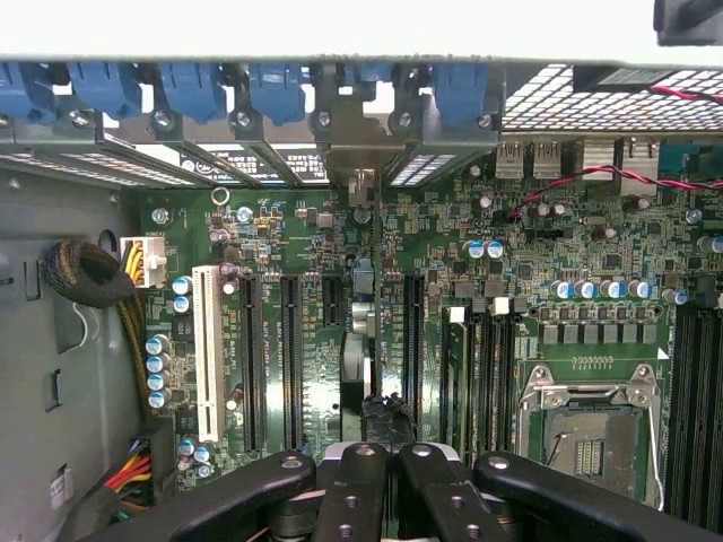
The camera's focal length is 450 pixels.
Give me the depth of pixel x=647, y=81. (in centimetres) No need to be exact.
9 cm

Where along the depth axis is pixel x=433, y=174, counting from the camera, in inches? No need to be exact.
7 in

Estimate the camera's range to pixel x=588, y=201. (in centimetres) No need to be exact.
22 cm

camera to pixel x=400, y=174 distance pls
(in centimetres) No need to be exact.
17 cm

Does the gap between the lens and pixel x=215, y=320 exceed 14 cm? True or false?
true

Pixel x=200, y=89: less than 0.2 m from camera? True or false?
true

